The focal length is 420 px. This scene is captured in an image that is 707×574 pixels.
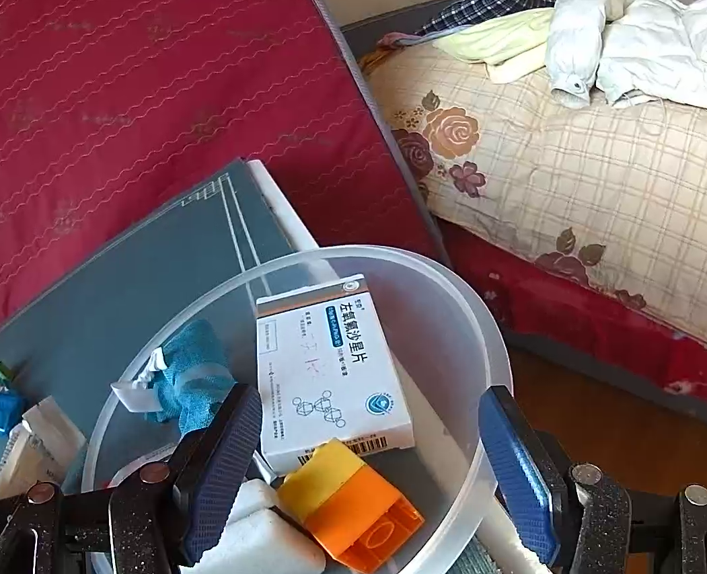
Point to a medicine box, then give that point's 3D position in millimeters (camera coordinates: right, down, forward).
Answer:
[325,365], at (-13, 36, 188)

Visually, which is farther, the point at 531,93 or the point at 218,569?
the point at 531,93

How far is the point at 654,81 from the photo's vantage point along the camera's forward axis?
541mm

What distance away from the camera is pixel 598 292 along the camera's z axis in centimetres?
70.0

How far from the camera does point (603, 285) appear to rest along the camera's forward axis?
68.1 cm

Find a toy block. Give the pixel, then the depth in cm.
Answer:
(353,506), 12.6 cm

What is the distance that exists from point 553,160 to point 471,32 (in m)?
0.420

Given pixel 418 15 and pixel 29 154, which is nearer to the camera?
pixel 29 154

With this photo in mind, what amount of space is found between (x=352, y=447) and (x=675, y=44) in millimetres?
905

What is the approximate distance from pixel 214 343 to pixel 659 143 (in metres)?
0.751

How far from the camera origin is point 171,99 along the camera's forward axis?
647 millimetres

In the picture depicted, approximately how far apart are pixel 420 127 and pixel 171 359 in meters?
0.813

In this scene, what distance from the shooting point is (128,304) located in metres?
0.401

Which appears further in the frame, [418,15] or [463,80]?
[418,15]

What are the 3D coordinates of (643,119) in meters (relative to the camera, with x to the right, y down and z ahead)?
(0.524, -0.304, 0.576)

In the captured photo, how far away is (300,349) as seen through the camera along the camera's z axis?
7.76 inches

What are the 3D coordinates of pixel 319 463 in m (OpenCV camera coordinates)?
(-0.013, 0.065, 0.143)

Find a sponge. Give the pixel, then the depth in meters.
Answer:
[251, 552], 0.119 meters

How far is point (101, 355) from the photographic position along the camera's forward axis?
13.55 inches

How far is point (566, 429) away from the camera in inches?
31.32
